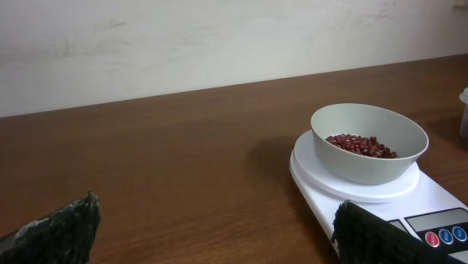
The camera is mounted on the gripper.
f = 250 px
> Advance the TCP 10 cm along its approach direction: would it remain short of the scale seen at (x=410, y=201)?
yes
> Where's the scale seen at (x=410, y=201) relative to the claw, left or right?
right
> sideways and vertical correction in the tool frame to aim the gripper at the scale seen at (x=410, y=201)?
20.6 cm right, 12.3 cm down
